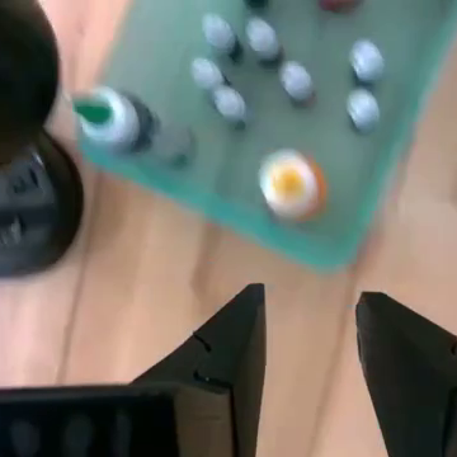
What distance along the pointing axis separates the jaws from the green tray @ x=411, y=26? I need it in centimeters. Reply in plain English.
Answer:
The forward distance from the fingertips along the gripper's pointing direction to the green tray @ x=411, y=26 is 22.1 cm.
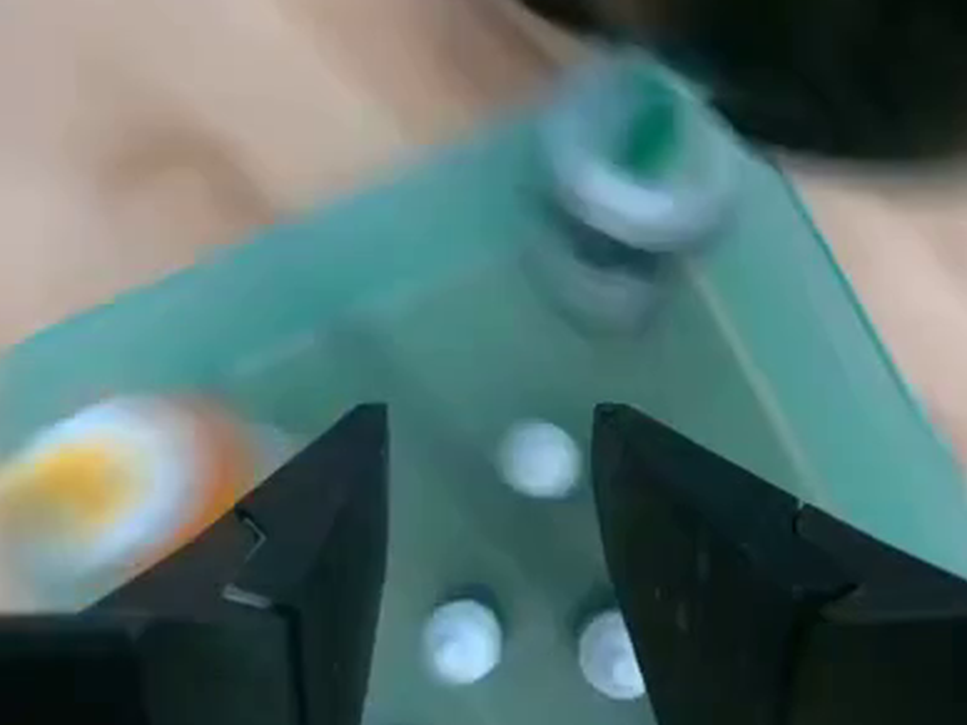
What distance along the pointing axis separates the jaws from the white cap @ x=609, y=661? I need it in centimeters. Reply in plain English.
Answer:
The forward distance from the fingertips along the gripper's pointing direction to the white cap @ x=609, y=661 is 6.1 cm.
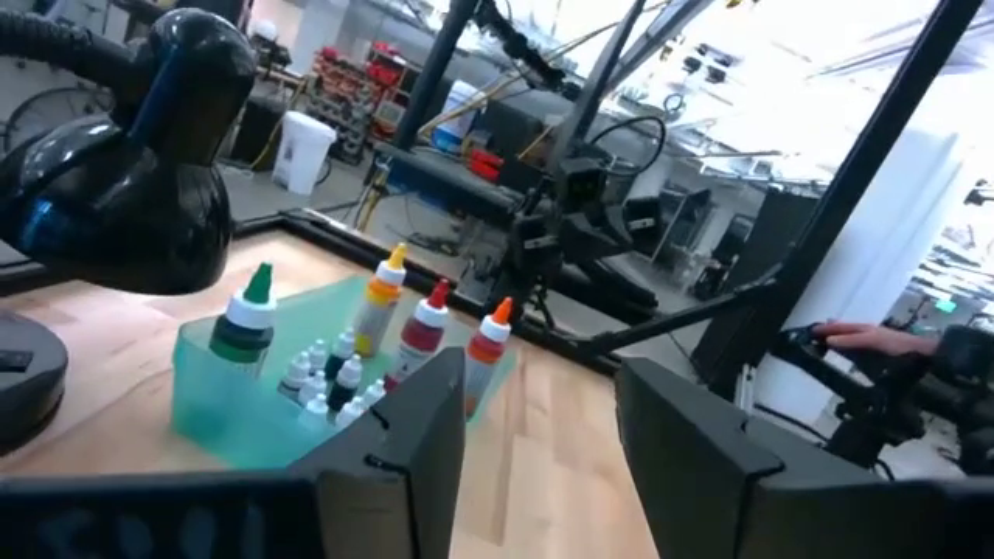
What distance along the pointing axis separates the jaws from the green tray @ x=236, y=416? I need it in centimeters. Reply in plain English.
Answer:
The forward distance from the fingertips along the gripper's pointing direction to the green tray @ x=236, y=416 is 17.7 cm.
